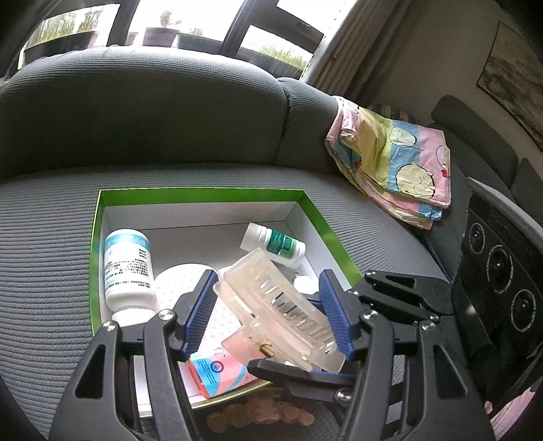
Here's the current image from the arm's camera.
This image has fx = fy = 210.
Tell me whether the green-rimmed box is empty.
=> No, it holds several items.
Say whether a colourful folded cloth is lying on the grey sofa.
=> Yes, a colourful cloth is draped on the sofa.
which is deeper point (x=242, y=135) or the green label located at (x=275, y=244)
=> Point (x=242, y=135)
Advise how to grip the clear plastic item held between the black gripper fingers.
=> Gently, to avoid crushing it.
